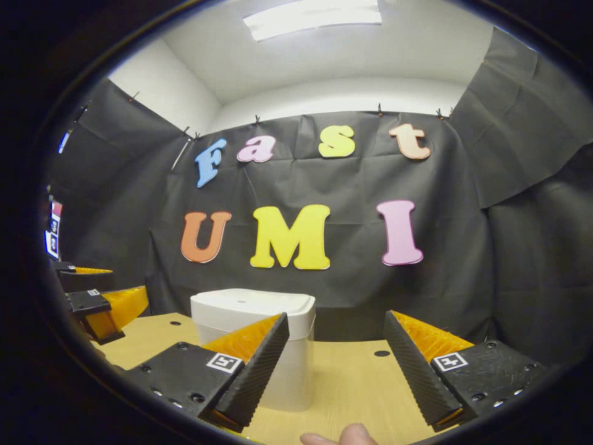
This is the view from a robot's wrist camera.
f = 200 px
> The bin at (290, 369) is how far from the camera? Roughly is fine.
The depth is 22 cm.
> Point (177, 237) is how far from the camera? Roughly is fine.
The depth is 102 cm.
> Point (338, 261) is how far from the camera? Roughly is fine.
The depth is 76 cm.
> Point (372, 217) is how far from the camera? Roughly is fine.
The depth is 78 cm.
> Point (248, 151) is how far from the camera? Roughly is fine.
The depth is 111 cm.
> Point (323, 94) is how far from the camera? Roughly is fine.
The depth is 178 cm.
